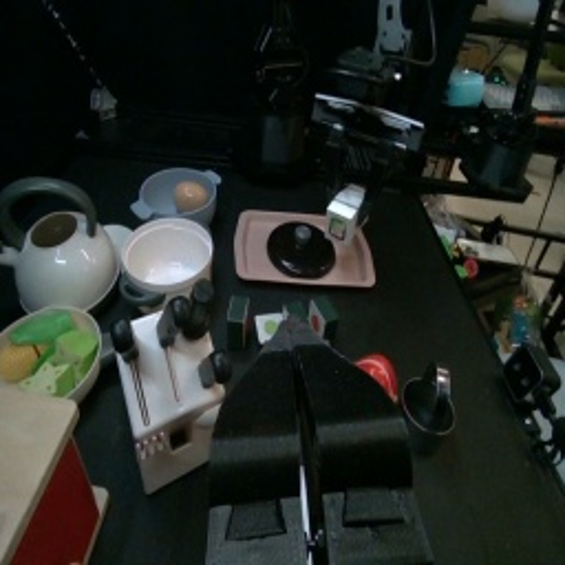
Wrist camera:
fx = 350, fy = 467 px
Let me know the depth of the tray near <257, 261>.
61.0 centimetres.

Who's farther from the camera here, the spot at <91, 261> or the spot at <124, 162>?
The spot at <124, 162>.

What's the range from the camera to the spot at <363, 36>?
80.6 centimetres.

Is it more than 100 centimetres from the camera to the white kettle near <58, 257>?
No.

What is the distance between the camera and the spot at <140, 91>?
89.1 centimetres.

